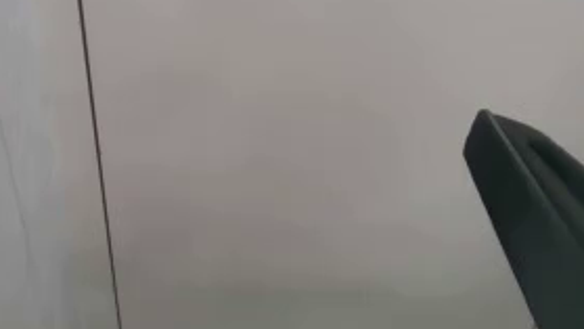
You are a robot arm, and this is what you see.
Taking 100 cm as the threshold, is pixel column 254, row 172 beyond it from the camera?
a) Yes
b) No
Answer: b) No
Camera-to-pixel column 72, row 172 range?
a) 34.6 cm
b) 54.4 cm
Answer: b) 54.4 cm
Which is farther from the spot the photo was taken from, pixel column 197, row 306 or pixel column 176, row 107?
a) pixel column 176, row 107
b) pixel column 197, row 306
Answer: b) pixel column 197, row 306
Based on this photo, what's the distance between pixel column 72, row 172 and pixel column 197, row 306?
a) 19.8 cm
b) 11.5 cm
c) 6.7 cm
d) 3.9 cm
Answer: a) 19.8 cm
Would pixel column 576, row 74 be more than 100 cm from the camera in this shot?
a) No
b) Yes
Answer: a) No
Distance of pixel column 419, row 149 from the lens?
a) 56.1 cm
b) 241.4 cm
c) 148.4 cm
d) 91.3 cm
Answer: a) 56.1 cm
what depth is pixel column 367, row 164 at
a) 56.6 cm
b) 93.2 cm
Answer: a) 56.6 cm
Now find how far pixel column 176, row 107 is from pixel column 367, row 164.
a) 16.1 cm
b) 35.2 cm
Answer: a) 16.1 cm
